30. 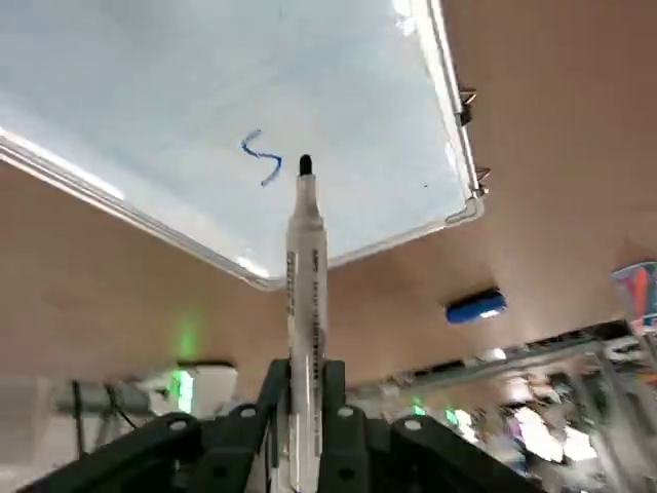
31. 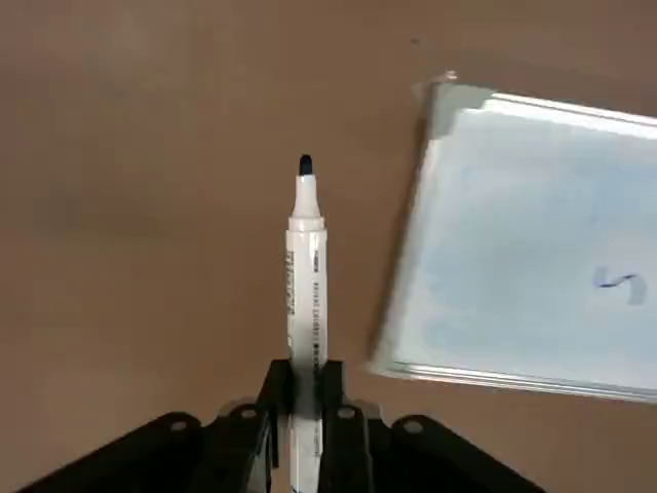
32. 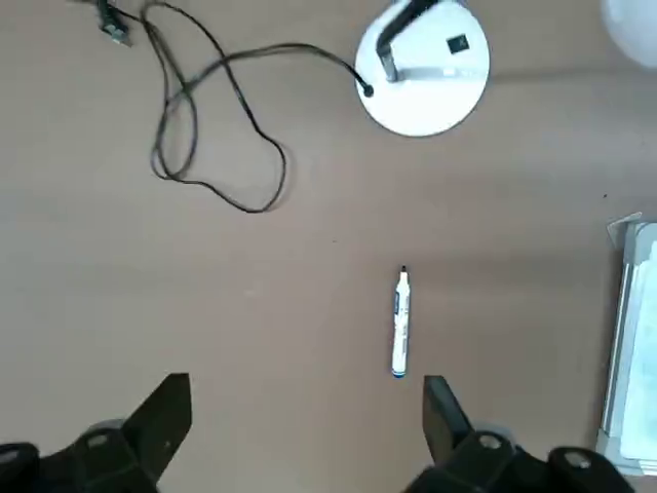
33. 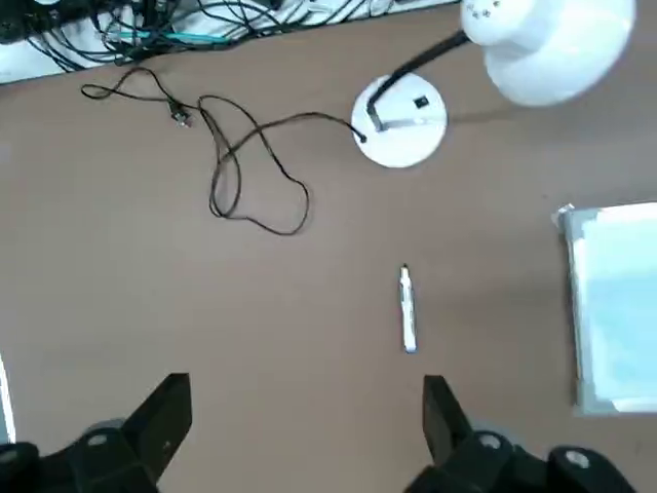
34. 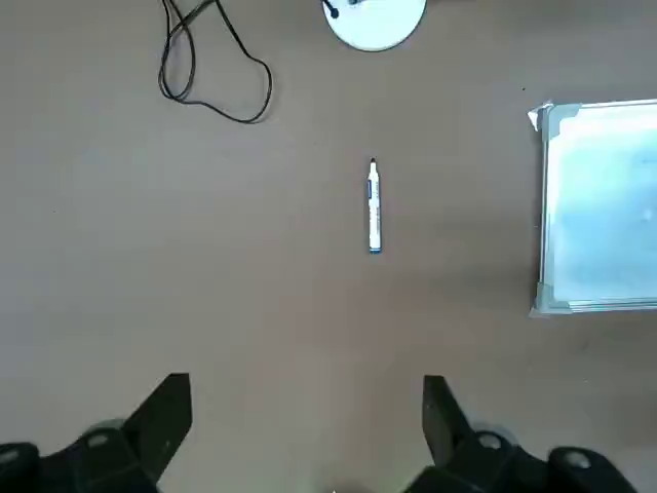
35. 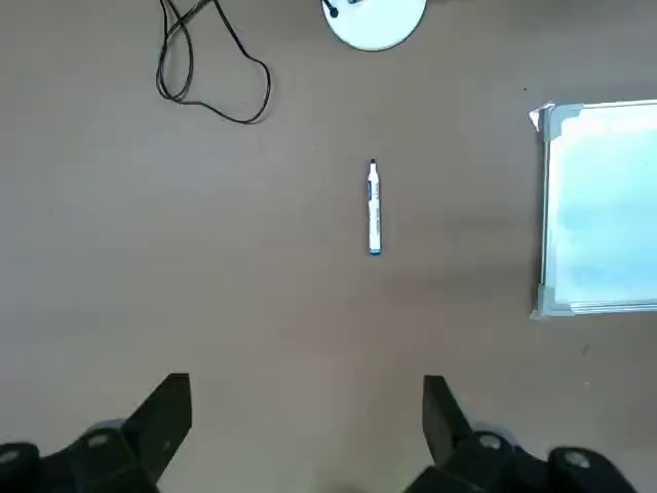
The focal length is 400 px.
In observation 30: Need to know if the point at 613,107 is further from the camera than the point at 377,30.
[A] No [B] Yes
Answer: [B] Yes
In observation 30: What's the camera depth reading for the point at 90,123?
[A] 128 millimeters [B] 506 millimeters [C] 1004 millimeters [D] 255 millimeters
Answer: [D] 255 millimeters
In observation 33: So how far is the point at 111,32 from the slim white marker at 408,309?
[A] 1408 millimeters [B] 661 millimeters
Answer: [B] 661 millimeters
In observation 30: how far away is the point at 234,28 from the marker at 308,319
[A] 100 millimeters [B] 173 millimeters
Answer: [B] 173 millimeters
